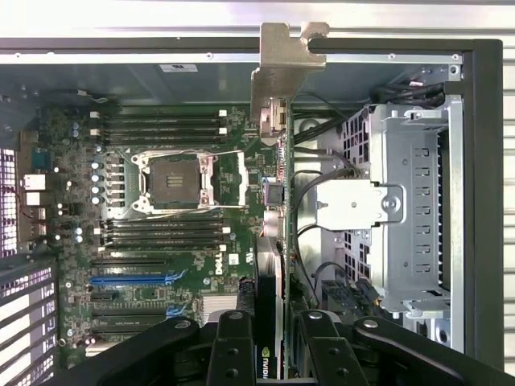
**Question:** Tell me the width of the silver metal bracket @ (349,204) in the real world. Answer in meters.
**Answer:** 0.048 m.

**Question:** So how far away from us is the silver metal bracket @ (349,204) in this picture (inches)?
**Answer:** 12.1 in.

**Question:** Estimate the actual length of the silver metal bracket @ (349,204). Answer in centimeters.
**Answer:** 8.5 cm.

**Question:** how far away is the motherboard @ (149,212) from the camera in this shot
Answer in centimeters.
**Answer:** 37.7 cm.

